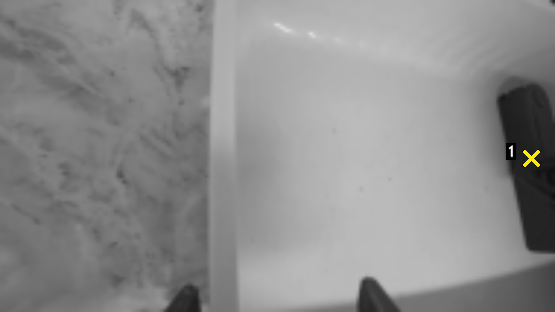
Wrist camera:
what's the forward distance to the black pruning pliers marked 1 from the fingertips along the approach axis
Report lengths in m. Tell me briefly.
0.128 meters along the approach axis.
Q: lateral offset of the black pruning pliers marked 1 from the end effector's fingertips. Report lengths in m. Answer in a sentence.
I'd say 0.207 meters right.
